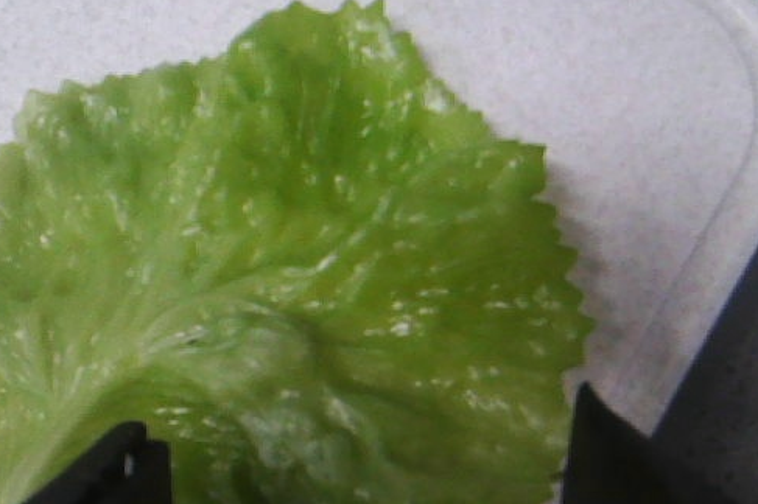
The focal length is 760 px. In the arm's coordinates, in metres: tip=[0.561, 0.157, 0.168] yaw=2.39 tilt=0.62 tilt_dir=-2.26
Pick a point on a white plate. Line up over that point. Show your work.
White plate: at (604, 42)
Spot straight below the gripper: (370, 471)
Offset right in the picture ≈ 0.050 m
Offset up in the picture ≈ 0.086 m
Picture right, in the arm's axes = (cos(yaw), sin(yaw)) = (cos(2.39), sin(2.39)) = (-0.731, 0.683)
Picture up, in the arm's axes = (-sin(yaw), cos(yaw)) = (-0.683, -0.731)
Move = offset right × picture right + offset up × picture up = 0.050 × (-0.731, 0.683) + 0.086 × (-0.683, -0.731) = (-0.095, -0.029) m
Target = tip + move = (0.561, 0.157) + (-0.095, -0.029) = (0.466, 0.128) m
Length of the move = √((-0.095)² + (-0.029)²) = 0.099 m
Lined up already (within 0.02 m)? 0.099 ≥ 0.02, so no
